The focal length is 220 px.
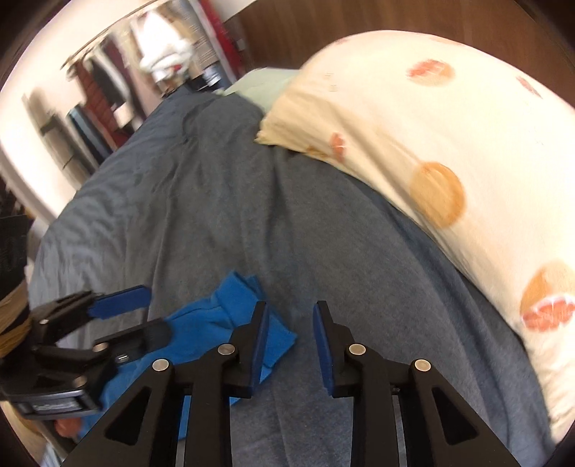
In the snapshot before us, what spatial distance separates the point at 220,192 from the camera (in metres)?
0.32

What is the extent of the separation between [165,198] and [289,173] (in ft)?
0.88

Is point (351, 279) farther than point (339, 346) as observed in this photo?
Yes

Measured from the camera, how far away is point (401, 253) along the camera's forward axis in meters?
0.16

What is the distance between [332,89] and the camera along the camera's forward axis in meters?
0.21

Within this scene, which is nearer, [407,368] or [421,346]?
[407,368]

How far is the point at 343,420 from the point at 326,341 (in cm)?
10.1

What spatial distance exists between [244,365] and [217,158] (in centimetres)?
36.8

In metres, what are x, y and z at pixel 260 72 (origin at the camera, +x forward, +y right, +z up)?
(0.620, -0.115, 0.631)

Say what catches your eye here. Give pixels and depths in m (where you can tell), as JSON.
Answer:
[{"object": "pants", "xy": [215, 319], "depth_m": 0.203}, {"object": "clothes rack", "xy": [143, 68]}]

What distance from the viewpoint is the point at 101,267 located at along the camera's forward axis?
1.155 feet

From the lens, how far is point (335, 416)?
0.13 meters

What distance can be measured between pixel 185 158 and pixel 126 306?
1.313ft

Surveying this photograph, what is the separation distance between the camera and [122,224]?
0.40 meters

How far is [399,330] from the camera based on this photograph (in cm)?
12.5

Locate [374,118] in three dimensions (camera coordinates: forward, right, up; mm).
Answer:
(177, 80, 122)

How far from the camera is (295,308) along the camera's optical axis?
7.21 inches

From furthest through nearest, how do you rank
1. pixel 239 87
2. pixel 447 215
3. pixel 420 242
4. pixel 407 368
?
pixel 239 87 → pixel 420 242 → pixel 447 215 → pixel 407 368
